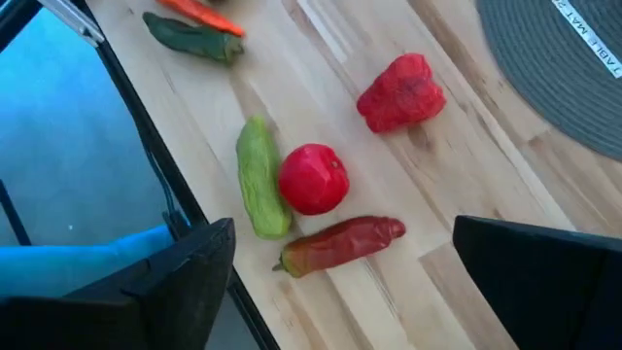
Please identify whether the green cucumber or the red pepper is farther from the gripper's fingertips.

green cucumber

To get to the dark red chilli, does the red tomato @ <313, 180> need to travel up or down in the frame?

down

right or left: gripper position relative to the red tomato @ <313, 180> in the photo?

right

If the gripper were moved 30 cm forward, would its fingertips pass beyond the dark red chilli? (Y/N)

Y.

